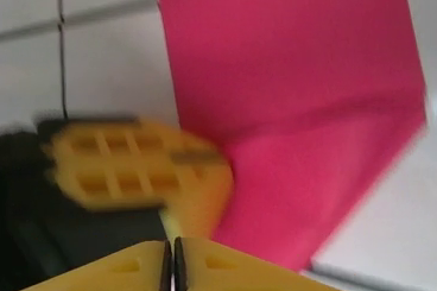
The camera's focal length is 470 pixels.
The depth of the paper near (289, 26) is 15.8 cm.
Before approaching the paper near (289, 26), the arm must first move 4.0 cm right and 2.1 cm up.
